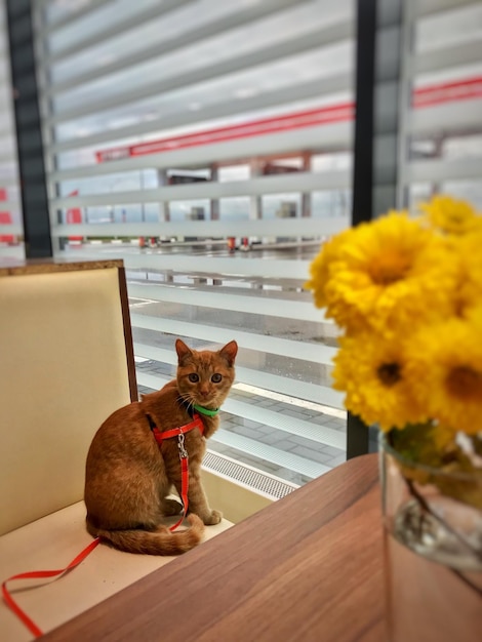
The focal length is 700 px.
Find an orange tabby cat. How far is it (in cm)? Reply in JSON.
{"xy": [152, 464], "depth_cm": 81.7}
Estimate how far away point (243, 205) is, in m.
0.987
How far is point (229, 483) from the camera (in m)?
1.014
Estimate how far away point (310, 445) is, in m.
0.991
